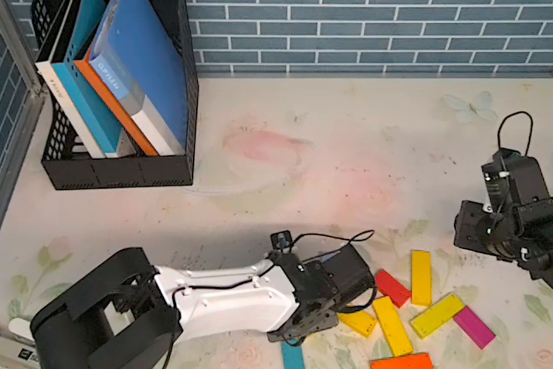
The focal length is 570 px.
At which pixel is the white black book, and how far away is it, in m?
(81, 129), 0.933 m
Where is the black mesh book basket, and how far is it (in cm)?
(72, 164), 99.6 cm
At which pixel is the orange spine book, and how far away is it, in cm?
(128, 126), 94.4 cm
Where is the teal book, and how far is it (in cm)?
(89, 108), 89.3 cm
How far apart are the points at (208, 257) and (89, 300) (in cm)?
48.4
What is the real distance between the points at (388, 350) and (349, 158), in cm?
36.6
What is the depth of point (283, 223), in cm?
101.1
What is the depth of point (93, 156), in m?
0.987
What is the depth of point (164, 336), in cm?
45.4
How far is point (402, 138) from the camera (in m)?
1.135
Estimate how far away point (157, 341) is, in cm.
45.3
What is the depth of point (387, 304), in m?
0.908
